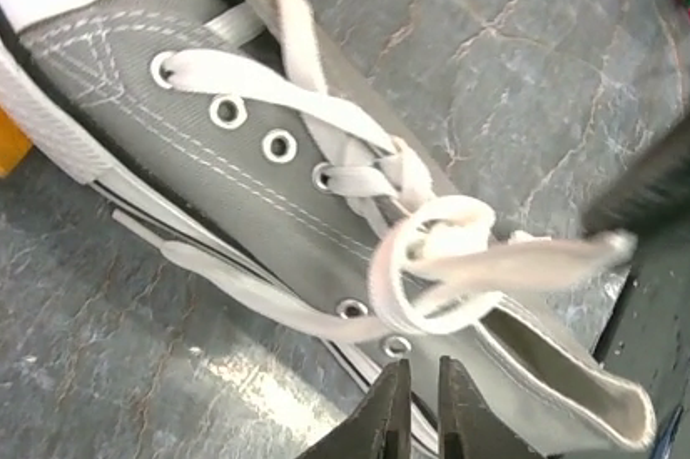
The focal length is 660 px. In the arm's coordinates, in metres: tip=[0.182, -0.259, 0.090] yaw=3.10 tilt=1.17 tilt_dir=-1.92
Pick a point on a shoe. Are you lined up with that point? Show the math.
Shoe: pixel (126, 20)
Where the gripper would land if lowered straight down: (279, 392)
Error right in the image: about -0.064 m
Error up in the image: about 0.082 m
Image right, in the arm's axes = (cos(yaw), sin(yaw)) = (cos(3.10), sin(3.10)) = (-0.999, 0.042)
Image up, in the arm's axes = (-sin(yaw), cos(yaw)) = (-0.042, -0.999)
Move = error right * image right + error up * image up = -0.064 * (-0.999, 0.042) + 0.082 * (-0.042, -0.999) = (0.060, -0.085) m
Goal = tip + move = (0.182, -0.259) + (0.060, -0.085) = (0.242, -0.344) m
Distance to move = sqrt(0.060^2 + (-0.085)^2) = 0.104 m
Lined up (within 0.02 m)? 0.104 >= 0.02, so no
